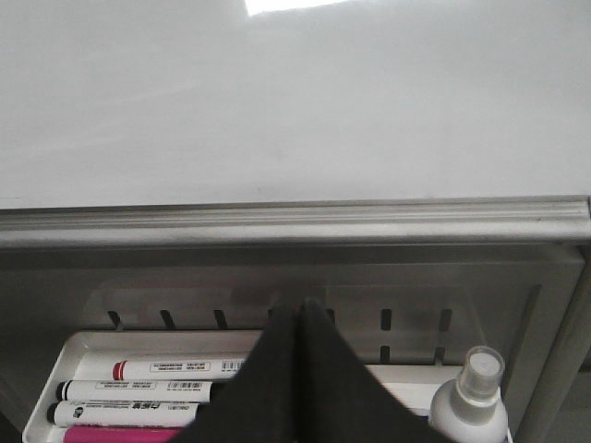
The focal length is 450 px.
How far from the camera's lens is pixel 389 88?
221 mm

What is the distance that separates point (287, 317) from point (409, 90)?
0.508 feet

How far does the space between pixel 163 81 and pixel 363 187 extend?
11.6 cm

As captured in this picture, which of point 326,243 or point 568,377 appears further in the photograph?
point 568,377

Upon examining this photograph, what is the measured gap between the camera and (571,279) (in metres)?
0.277

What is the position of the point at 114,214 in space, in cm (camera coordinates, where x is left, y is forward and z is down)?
(9.7, 23.8, 0.1)

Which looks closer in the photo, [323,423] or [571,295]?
[323,423]

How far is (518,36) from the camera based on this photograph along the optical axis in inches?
8.49

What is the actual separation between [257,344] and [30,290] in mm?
289

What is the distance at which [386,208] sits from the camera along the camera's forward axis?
0.763 feet

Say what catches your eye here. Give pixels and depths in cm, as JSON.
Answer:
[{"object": "pen tray", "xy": [54, 378], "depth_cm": 32.6}, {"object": "small spray bottle", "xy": [470, 402], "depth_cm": 25.7}]

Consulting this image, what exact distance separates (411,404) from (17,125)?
0.308 meters

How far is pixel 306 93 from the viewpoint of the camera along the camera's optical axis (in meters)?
0.225

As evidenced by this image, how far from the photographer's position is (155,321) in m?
0.350

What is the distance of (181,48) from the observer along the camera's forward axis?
23.3 centimetres

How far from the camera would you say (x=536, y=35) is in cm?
21.8

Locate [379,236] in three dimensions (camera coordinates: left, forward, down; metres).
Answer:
(-0.042, 0.237, 0.013)
